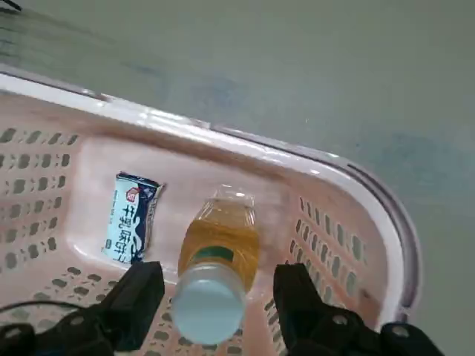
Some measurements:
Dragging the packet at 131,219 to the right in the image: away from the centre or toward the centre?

toward the centre

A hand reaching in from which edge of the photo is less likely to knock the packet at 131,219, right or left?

right

